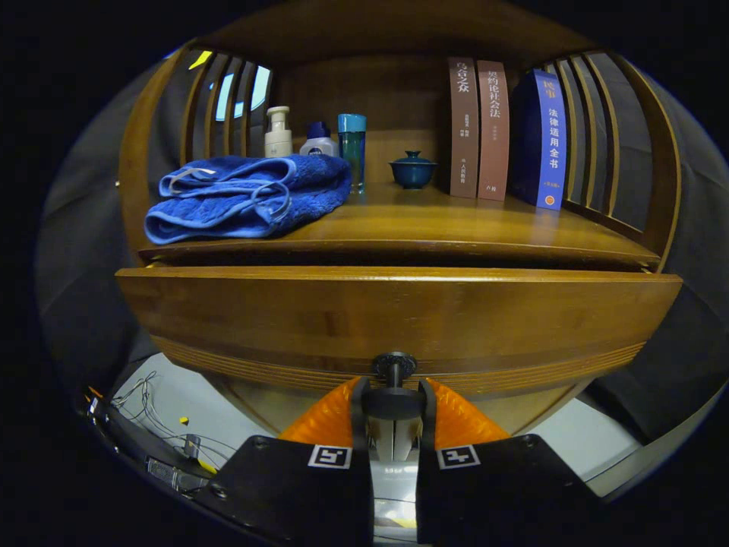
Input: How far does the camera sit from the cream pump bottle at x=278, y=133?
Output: about 11.9 inches
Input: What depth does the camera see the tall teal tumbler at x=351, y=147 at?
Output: about 12.0 inches
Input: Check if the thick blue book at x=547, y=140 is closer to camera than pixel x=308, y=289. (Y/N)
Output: N
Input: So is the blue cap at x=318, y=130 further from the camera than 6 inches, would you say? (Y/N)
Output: Y
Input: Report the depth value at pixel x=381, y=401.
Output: about 4.0 inches
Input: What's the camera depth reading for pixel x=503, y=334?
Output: about 4.6 inches
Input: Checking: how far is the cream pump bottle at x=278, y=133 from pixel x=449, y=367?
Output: about 15.7 inches
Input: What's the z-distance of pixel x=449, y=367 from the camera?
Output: about 5.2 inches
